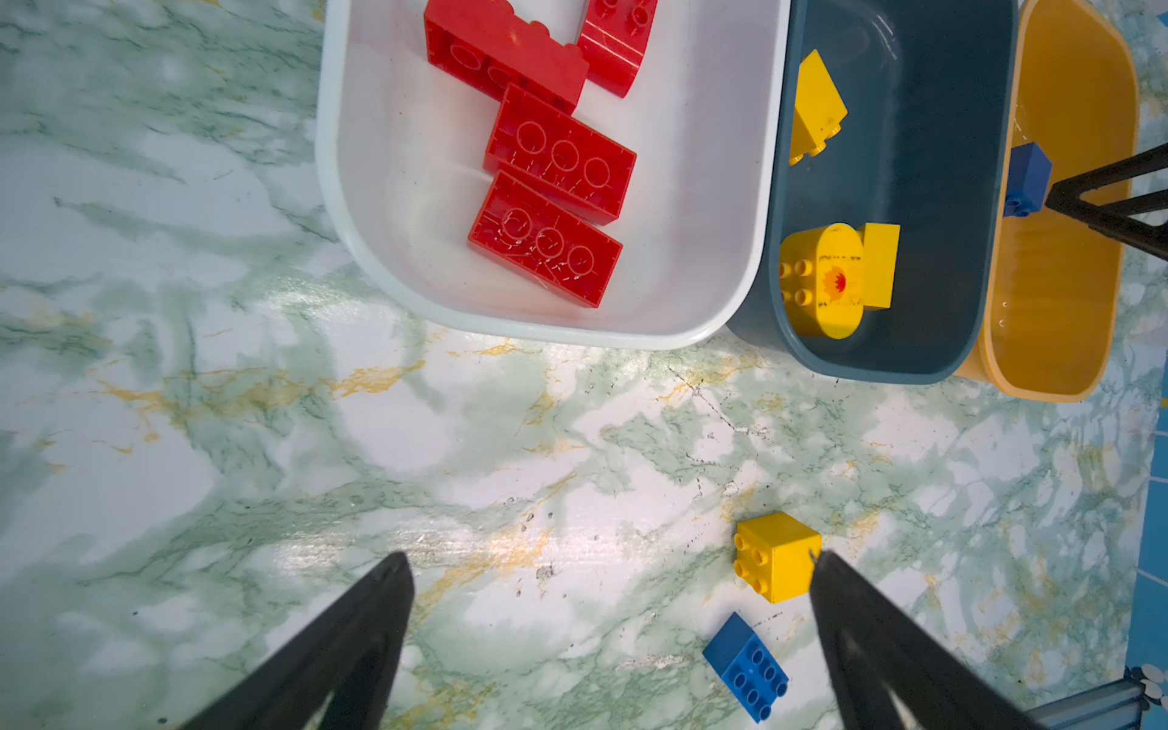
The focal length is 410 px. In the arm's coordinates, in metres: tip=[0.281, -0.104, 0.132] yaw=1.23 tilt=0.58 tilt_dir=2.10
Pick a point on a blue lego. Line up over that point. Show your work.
Blue lego: at (736, 652)
Where the gripper would land: (510, 438)
Offset right in the picture ≈ 0.130 m
Offset up in the picture ≈ -0.132 m
Picture right, in the arm's axes = (cos(yaw), sin(yaw)) = (cos(1.23), sin(1.23)) = (0.334, 0.942)
Picture up, in the arm's axes = (-sin(yaw), cos(yaw)) = (-0.942, 0.334)
Move = offset right × picture right + offset up × picture up = 0.130 × (0.334, 0.942) + (-0.132) × (-0.942, 0.334) = (0.168, 0.078) m
Goal = tip + move = (0.281, -0.104) + (0.168, 0.078) = (0.449, -0.026) m
Distance to move = √(0.168² + 0.078²) = 0.185 m
Lined up before moving (within 0.02 m)? 0.185 ≥ 0.02, so no
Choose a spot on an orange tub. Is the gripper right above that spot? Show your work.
Orange tub: at (1040, 353)
Where the gripper would land: (510, 438)
Offset right in the picture ≈ 0.411 m
Offset up in the picture ≈ 0.029 m
Picture right, in the arm's axes = (cos(yaw), sin(yaw)) = (cos(1.23), sin(1.23)) = (0.334, 0.942)
Picture up, in the arm's axes = (-sin(yaw), cos(yaw)) = (-0.942, 0.334)
Move = offset right × picture right + offset up × picture up = 0.411 × (0.334, 0.942) + 0.029 × (-0.942, 0.334) = (0.110, 0.397) m
Goal = tip + move = (0.281, -0.104) + (0.110, 0.397) = (0.391, 0.293) m
Distance to move = √(0.110² + 0.397²) = 0.412 m
Lined up (within 0.02 m)? 0.412 ≥ 0.02, so no
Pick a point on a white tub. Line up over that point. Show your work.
White tub: at (403, 123)
Where the gripper would land: (510, 438)
Offset right in the picture ≈ -0.047 m
Offset up in the picture ≈ 0.137 m
Picture right, in the arm's axes = (cos(yaw), sin(yaw)) = (cos(1.23), sin(1.23)) = (0.334, 0.942)
Picture up, in the arm's axes = (-sin(yaw), cos(yaw)) = (-0.942, 0.334)
Move = offset right × picture right + offset up × picture up = -0.047 × (0.334, 0.942) + 0.137 × (-0.942, 0.334) = (-0.145, 0.001) m
Goal = tip + move = (0.281, -0.104) + (-0.145, 0.001) = (0.136, -0.103) m
Distance to move = √((-0.145)² + 0.001²) = 0.145 m
Lined up before moving (within 0.02 m)? 0.145 ≥ 0.02, so no
